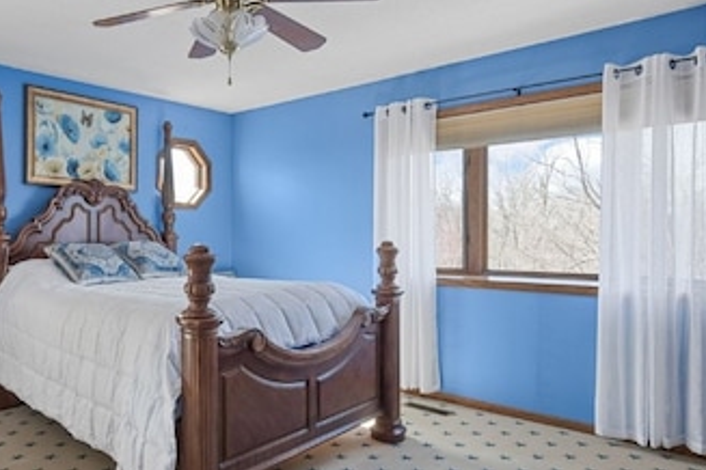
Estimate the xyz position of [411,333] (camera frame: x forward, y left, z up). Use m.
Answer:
(4.34, -0.38, -0.72)

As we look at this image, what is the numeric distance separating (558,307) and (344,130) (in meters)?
2.13

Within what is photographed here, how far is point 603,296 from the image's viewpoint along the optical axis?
3.66 m

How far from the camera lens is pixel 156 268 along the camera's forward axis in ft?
13.2

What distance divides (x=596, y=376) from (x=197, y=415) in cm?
252

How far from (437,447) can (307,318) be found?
3.80 feet

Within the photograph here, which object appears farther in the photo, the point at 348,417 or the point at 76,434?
the point at 348,417

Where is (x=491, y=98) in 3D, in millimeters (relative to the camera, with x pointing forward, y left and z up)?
(4185, -872, 913)

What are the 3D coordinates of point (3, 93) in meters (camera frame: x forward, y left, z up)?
(3.77, 2.52, 1.02)

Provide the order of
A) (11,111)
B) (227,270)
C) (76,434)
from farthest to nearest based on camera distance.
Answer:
(227,270)
(11,111)
(76,434)

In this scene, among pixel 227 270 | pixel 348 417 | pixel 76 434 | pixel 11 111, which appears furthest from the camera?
pixel 227 270

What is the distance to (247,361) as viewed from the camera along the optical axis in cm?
246

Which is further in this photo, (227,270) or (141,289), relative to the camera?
(227,270)

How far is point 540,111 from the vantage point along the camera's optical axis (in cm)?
401

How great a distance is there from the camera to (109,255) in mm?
3812

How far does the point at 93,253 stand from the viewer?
12.3 ft

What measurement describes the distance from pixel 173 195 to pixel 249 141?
101cm

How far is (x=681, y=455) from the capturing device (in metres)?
3.50

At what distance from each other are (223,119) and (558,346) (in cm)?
358

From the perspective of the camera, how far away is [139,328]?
2.36 m

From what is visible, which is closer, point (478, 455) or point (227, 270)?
point (478, 455)

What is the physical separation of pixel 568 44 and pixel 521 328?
71.3 inches

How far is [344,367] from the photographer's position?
3.11m
